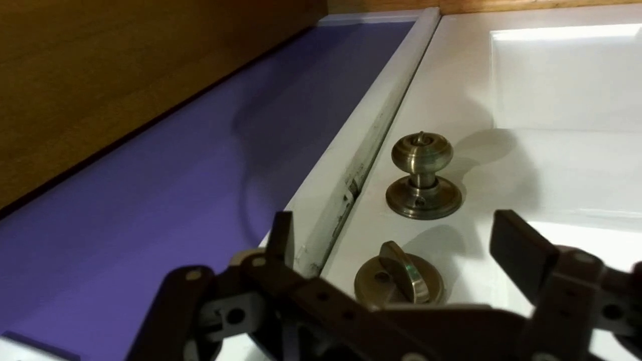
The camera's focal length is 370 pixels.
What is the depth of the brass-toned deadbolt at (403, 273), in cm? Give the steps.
Actual size ≈ 5.9 cm
Edge pixels: (355, 278), (437, 270)
Size in the image = √((437 - 355)² + (278 - 270)²) = 82 px
Depth = focal length · actual size / size in the image = 370 · 5.9 / 82 = 26.6 cm
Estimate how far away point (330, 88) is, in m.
0.655
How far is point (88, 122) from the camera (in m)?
0.480
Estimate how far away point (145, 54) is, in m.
0.557
